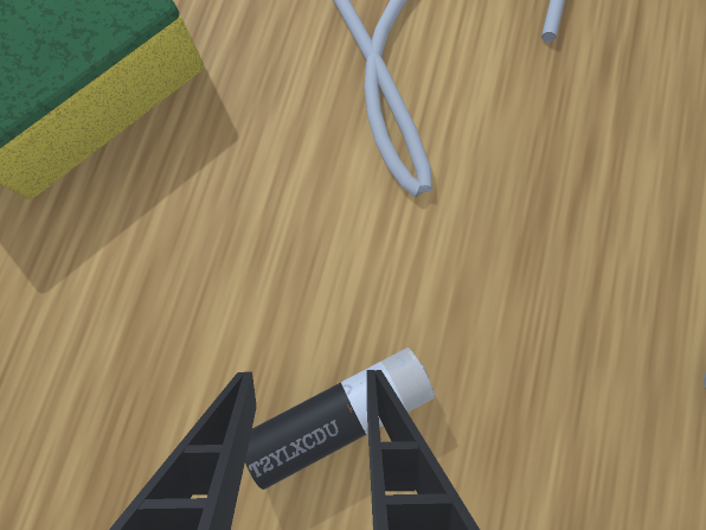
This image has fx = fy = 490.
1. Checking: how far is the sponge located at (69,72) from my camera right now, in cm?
roughly 17.9 cm
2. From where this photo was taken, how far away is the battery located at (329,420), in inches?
roughly 6.7 in
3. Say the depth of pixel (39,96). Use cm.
roughly 17.7 cm
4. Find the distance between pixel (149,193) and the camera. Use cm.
roughly 21.0 cm
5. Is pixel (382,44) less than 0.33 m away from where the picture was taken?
yes
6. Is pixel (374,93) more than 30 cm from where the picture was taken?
no
